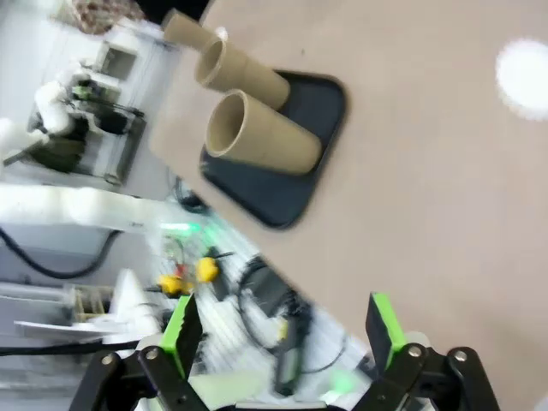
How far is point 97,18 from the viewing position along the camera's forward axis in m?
1.557

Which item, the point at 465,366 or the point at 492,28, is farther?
the point at 492,28

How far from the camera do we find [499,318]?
10.22 inches

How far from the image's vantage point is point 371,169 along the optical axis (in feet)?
1.317

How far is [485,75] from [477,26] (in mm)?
80

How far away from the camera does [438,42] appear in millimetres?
339

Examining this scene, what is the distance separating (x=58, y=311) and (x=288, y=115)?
3.710 meters

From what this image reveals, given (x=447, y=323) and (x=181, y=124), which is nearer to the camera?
(x=447, y=323)

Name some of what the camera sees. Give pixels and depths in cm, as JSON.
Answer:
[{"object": "bare coaster", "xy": [522, 73], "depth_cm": 25.6}, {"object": "tray cups", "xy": [260, 141], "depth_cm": 37.4}]

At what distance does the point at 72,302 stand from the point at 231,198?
3.057 meters

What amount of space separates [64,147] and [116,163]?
0.936 metres

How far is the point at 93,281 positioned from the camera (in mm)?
4107

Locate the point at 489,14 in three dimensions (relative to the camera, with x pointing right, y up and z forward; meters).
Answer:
(0.287, 0.266, 0.280)

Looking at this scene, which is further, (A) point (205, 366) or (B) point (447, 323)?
(A) point (205, 366)

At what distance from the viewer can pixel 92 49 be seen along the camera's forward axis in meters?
3.007

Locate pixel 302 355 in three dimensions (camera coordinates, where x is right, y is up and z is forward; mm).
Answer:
(57, -302, 603)

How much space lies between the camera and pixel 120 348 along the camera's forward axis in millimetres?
537

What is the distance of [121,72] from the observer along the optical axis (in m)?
3.396
